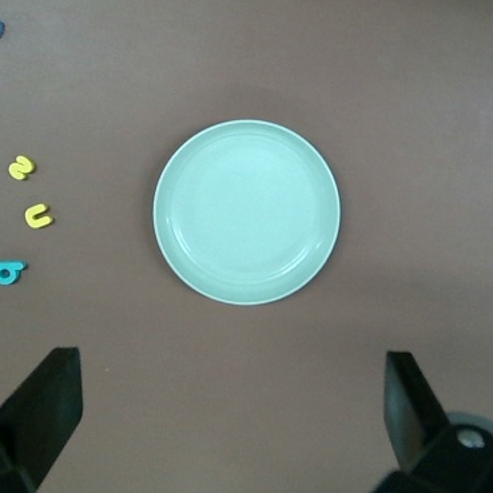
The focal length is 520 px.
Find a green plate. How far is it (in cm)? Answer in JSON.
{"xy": [246, 209], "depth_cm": 56.9}
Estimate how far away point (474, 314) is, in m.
0.60
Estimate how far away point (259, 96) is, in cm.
56.6
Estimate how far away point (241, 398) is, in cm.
59.1
